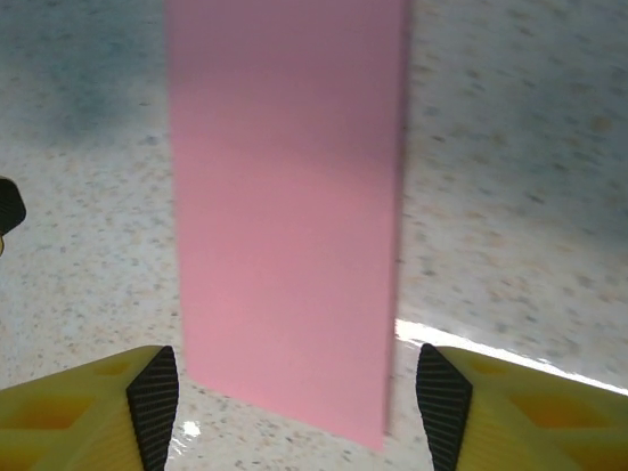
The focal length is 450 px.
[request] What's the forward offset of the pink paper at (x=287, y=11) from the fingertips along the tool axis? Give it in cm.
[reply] about 10 cm
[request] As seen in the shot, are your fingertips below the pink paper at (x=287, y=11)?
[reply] yes
